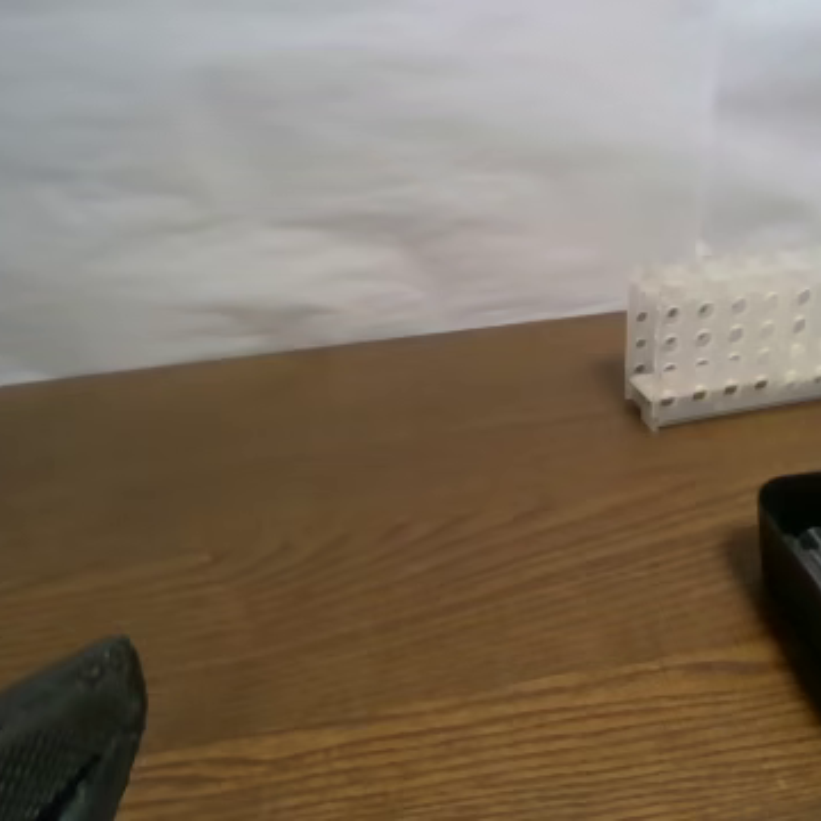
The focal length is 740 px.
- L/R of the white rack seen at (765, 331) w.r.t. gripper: right
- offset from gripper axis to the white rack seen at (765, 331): right by 14.7 centimeters / down by 9.1 centimeters
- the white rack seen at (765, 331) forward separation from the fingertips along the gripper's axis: 38.5 centimeters
